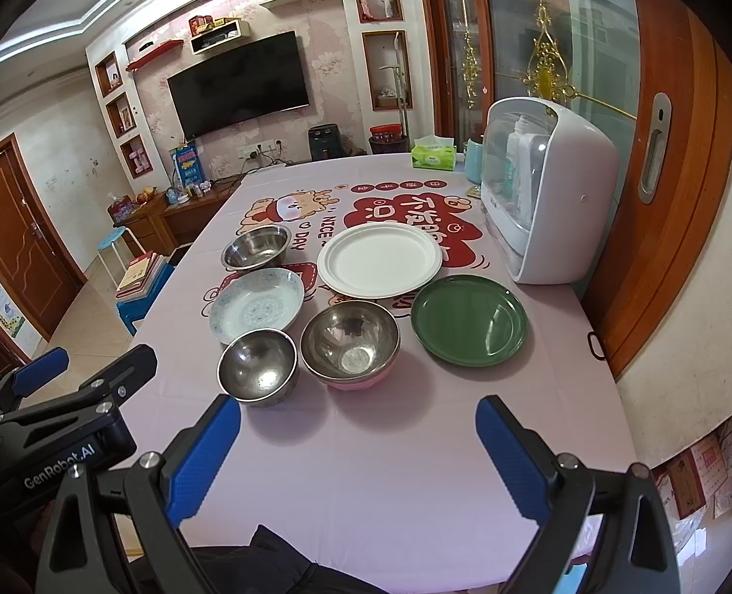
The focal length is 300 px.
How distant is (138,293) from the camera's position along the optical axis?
3.292ft

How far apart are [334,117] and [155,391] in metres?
2.143

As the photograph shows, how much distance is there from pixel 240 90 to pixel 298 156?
0.734 metres

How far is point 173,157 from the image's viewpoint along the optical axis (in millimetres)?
1987

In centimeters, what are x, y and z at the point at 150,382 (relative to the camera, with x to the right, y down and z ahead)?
(-37.5, 14.5, 40.9)

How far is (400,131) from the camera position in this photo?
5.775 feet

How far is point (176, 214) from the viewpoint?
205.5cm

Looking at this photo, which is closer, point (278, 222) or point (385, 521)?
point (385, 521)

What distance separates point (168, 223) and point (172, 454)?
2.698 meters

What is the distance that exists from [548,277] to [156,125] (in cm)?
289.1

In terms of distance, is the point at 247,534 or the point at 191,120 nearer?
the point at 247,534

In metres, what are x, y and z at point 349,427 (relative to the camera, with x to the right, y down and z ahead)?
(-0.019, 0.155, 0.333)

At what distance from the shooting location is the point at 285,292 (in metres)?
0.515

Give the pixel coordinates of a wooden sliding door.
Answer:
(661, 171)

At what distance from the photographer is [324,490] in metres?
0.280

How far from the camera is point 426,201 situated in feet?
2.314

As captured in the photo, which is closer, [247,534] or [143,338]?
[247,534]

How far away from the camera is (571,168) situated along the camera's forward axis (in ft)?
0.964
